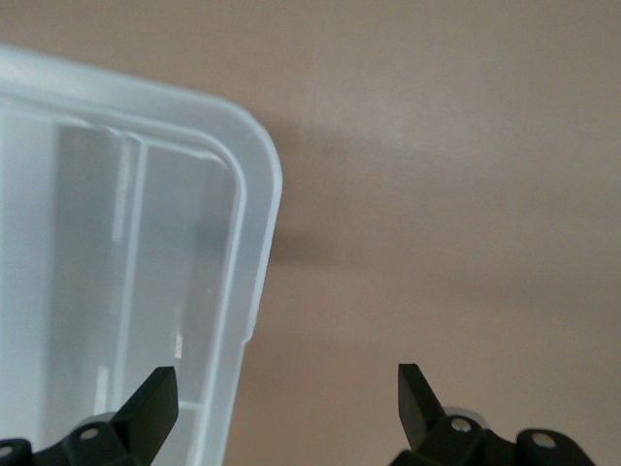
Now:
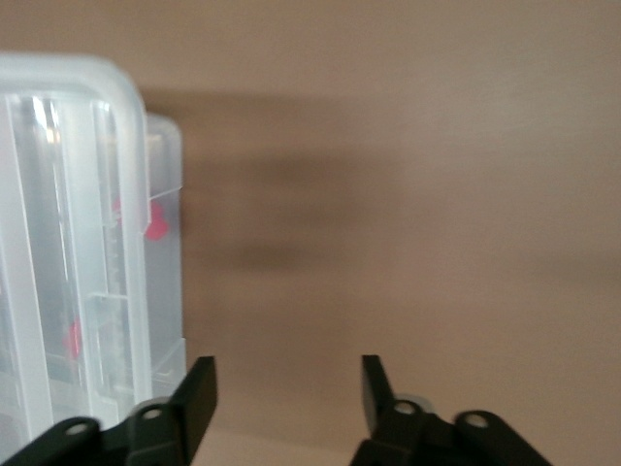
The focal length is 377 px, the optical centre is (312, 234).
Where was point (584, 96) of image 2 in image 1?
[475, 143]
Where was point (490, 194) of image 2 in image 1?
[381, 230]
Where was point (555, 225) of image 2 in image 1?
[439, 266]
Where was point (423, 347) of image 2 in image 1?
[302, 380]
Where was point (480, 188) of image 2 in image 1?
[372, 223]
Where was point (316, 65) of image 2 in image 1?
[205, 63]
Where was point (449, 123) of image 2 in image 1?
[346, 151]
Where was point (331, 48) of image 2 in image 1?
[223, 46]
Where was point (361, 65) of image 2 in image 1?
[256, 72]
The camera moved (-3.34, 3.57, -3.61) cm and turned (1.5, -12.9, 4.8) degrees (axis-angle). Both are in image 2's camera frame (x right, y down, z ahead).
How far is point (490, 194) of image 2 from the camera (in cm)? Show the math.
Same point in image 1: (381, 230)
Lens distortion: small
Without the rotation = (381, 230) rotated by (-1.5, 12.9, -4.8) degrees = (474, 230)
Shift in y = 230 − 194 = 36 px
Pixels from centre = 230 − 234 = -4 px
Depth = (focal length × move down − pixels from centre × move ahead) ÷ shift = (377 × 3.57 − (-4) × (-3.61)) ÷ 36 = (1345.89 − 14.44) ÷ 36 = 1331.45 ÷ 36 = 37.0 cm
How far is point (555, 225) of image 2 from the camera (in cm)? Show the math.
Same point in image 1: (439, 266)
Lens distortion: small
Without the rotation = (439, 266) rotated by (-1.5, 12.9, -4.8) degrees = (547, 264)
Shift in y = 264 − 225 = 39 px
Pixels from centre = 264 − 234 = 30 px
Depth = (focal length × move down − pixels from centre × move ahead) ÷ shift = (377 × 3.57 − 30 × (-3.61)) ÷ 39 = (1345.89 − (-108.3)) ÷ 39 = 1454.19 ÷ 39 = 37.3 cm
